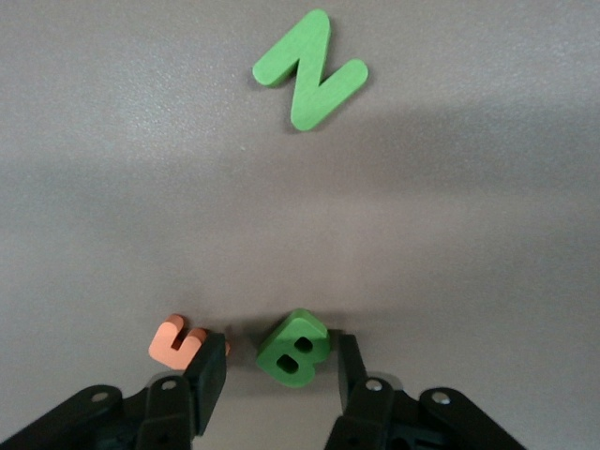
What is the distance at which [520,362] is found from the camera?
15.6cm

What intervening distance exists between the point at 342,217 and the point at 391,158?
0.029m

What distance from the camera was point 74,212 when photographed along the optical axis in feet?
0.500

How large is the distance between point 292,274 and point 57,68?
0.398 feet

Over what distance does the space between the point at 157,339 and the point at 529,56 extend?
0.181 meters

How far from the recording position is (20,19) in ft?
0.440

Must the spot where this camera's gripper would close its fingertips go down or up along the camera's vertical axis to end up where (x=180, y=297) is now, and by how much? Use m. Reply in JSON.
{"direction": "up", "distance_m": 0.032}

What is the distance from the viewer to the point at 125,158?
0.145m

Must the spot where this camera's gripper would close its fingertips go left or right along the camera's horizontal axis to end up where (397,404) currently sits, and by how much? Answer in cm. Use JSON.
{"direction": "right", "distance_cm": 4.0}

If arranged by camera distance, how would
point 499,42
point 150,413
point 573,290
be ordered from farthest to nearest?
1. point 573,290
2. point 499,42
3. point 150,413

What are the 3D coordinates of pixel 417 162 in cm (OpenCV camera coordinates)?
(4.4, -2.5, 13.8)

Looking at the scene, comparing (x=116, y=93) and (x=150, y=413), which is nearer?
(x=150, y=413)

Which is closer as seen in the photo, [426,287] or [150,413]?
[150,413]

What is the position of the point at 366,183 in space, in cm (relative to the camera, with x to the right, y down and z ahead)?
(2.4, -1.8, 14.1)

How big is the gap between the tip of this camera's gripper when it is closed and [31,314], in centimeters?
11.8

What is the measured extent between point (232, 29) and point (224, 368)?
137 millimetres

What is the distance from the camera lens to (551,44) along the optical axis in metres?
0.124

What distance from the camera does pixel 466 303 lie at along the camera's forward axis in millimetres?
151

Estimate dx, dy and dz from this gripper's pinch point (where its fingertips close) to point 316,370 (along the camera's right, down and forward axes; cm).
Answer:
(1.6, 0.2, 0.0)

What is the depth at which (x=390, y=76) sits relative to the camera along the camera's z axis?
131mm

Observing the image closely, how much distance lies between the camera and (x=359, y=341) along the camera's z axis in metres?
0.159

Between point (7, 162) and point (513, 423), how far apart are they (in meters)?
0.248

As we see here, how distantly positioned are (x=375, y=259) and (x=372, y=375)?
55mm

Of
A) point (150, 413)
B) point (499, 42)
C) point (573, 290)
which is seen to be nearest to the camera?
point (150, 413)

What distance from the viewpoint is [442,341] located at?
156 millimetres

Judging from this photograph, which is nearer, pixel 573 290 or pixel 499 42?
pixel 499 42

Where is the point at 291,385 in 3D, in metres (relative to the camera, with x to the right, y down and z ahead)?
(-0.005, 0.069, 0.159)
